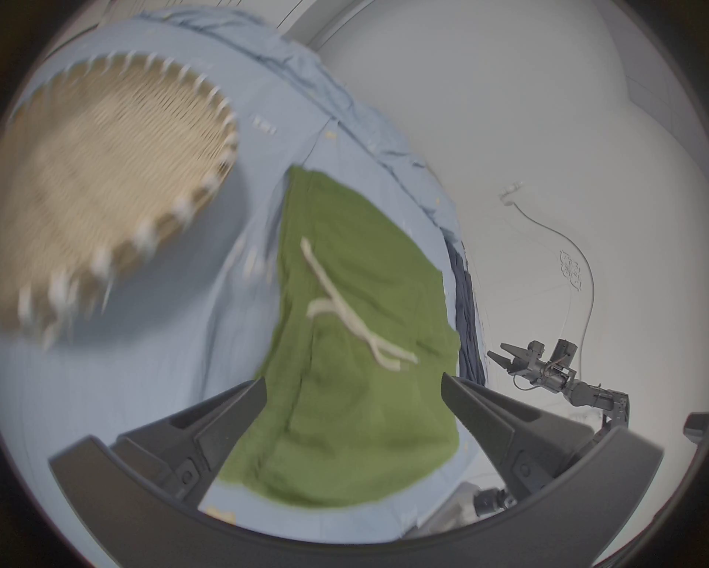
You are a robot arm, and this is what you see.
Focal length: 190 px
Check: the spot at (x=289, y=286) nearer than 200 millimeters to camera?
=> Yes.
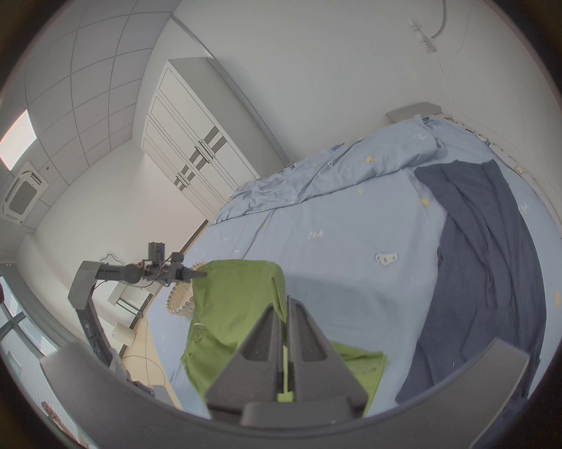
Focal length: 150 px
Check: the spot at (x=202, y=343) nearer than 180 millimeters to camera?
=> No.
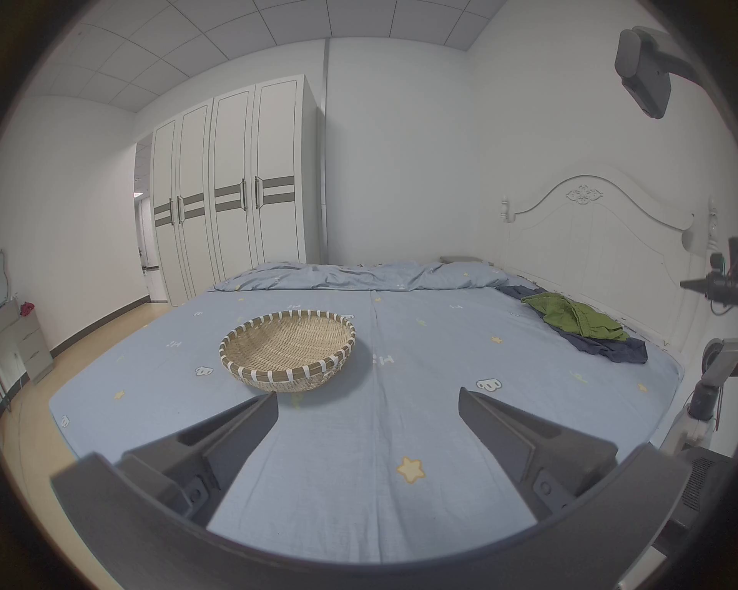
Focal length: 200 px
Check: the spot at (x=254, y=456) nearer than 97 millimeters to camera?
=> No.
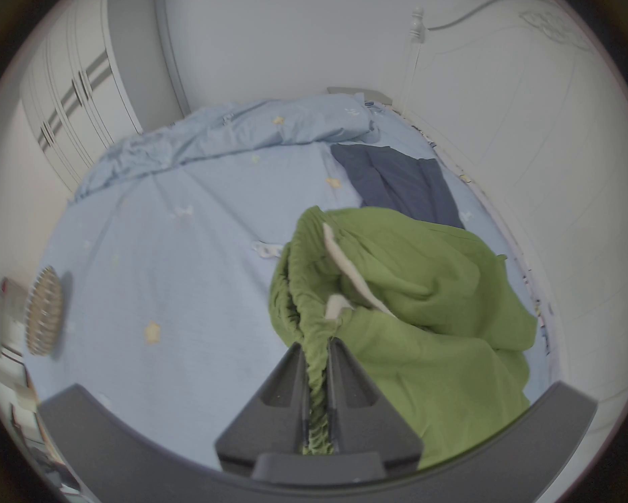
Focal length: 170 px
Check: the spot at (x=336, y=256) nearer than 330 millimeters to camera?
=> Yes.
